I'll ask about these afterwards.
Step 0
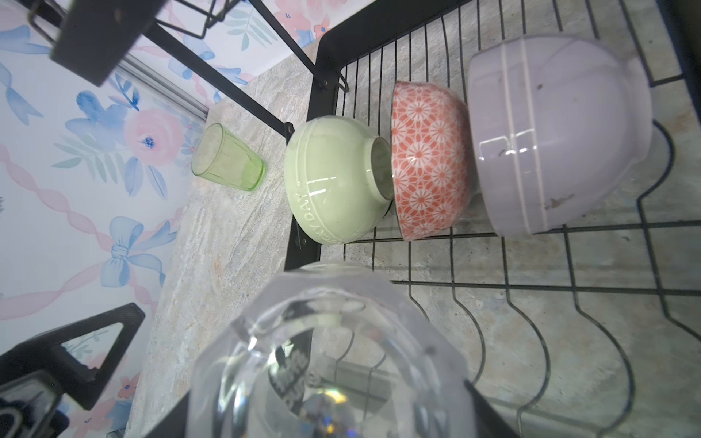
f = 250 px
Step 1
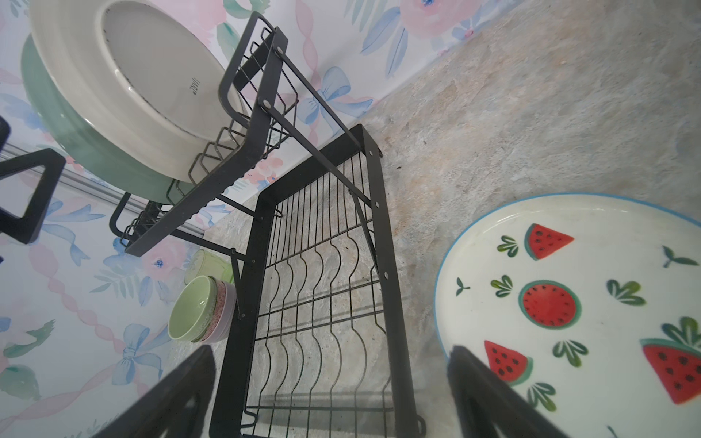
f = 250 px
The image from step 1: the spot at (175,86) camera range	24 centimetres
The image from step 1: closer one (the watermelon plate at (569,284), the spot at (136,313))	The watermelon plate at (569,284)
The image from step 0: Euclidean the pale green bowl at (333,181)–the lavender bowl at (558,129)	13 centimetres
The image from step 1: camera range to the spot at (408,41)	46 centimetres
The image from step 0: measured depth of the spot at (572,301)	17 centimetres
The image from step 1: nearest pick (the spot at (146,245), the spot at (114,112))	The spot at (114,112)
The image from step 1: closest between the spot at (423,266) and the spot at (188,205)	The spot at (188,205)
